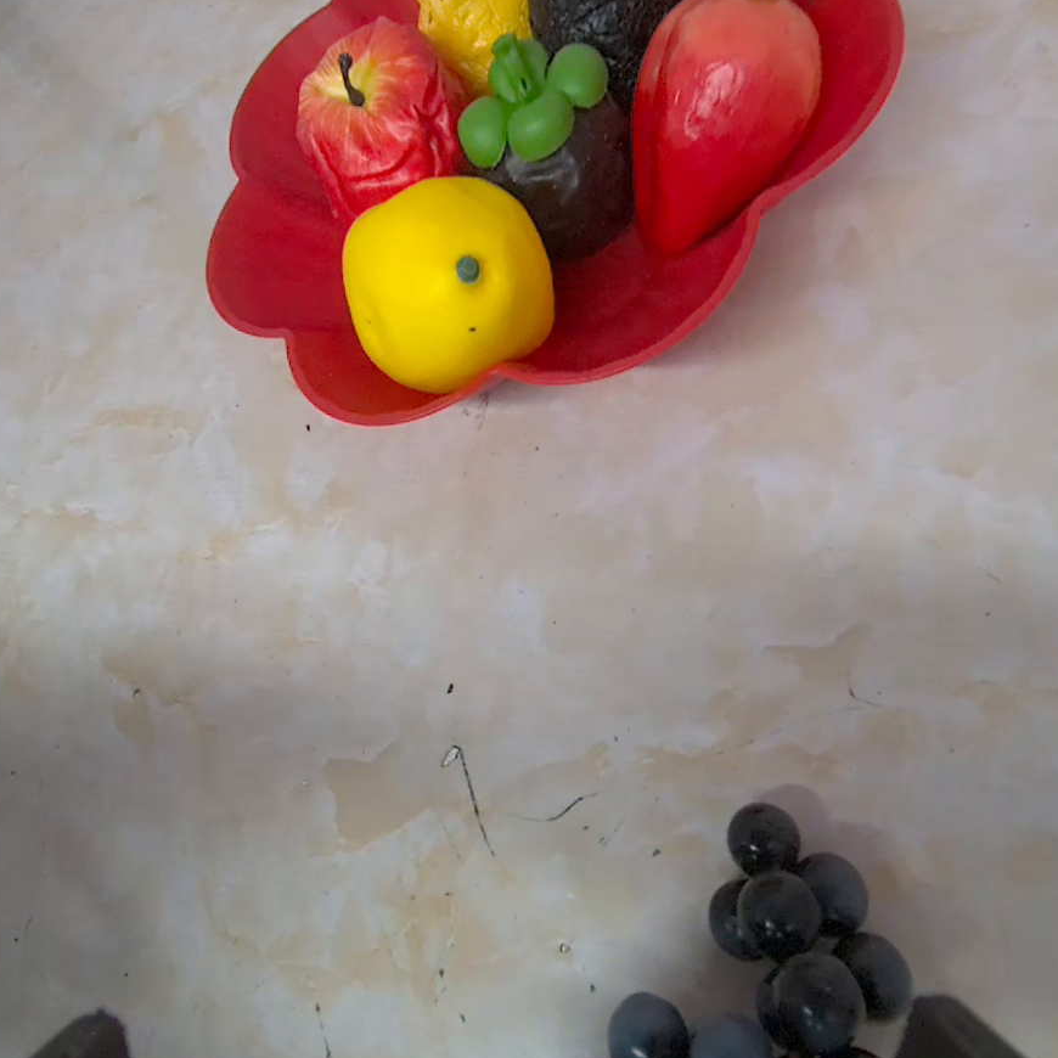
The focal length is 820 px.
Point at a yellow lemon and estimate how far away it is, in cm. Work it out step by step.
Position in the image: (444, 255)
Edge pixels: (355, 326), (539, 235)
Apparent span = √((539 - 355)² + (326 - 235)²) = 205 px
True span ≈ 6.1 cm
Depth = focal length · true span / apparent span = 820 · 6.1 / 205 = 24.4 cm
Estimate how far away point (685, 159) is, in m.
0.26
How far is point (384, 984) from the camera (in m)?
0.25
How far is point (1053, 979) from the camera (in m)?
0.19
